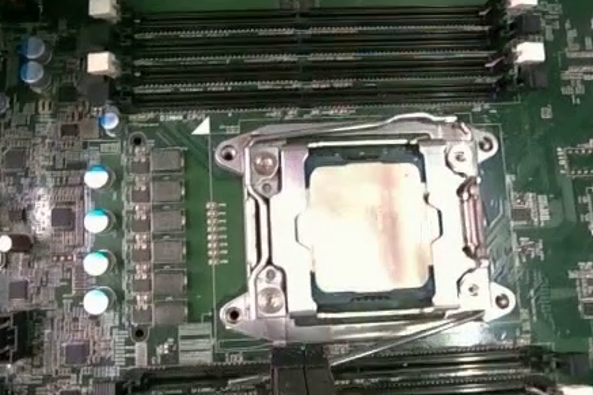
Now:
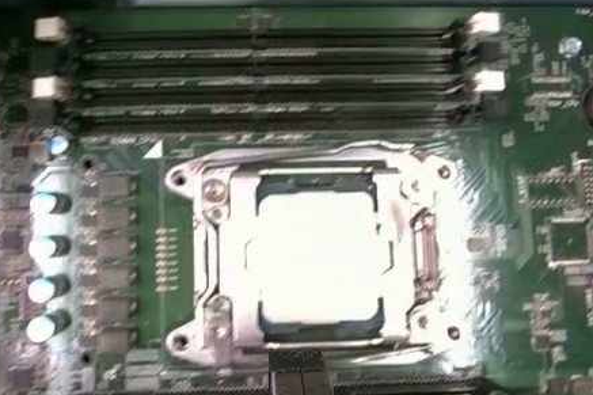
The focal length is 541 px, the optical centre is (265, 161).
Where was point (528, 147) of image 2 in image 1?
[566, 119]
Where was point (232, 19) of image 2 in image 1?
out of view
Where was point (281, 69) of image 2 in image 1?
[325, 46]
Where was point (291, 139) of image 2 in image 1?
[336, 114]
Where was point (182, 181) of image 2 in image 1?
[230, 156]
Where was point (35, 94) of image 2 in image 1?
[90, 69]
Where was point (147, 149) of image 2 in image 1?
[195, 126]
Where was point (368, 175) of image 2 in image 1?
[413, 147]
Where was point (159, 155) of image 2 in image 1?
[207, 131]
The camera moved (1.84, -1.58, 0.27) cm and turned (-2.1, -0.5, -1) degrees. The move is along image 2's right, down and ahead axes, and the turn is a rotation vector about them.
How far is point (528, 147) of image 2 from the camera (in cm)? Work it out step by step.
Same point in image 1: (566, 119)
Lens distortion: small
With the camera's turn undone = (566, 119) rotated by (2.1, 0.5, 1) degrees = (574, 104)
Disparity in x = 574 - 528 = 46 px
Pixels from centre = 574 - 265 = 309 px
Depth = (focal length · move right - pixels from centre · move ahead) / disparity = (541 · 1.84 - 309 · 0.27) / 46 = (995.44 - 83.43) / 46 = 912.01 / 46 = 19.8 cm
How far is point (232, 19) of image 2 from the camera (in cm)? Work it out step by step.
Same point in image 1: out of view, so can't triangulate
Depth ≈ 19.7 cm
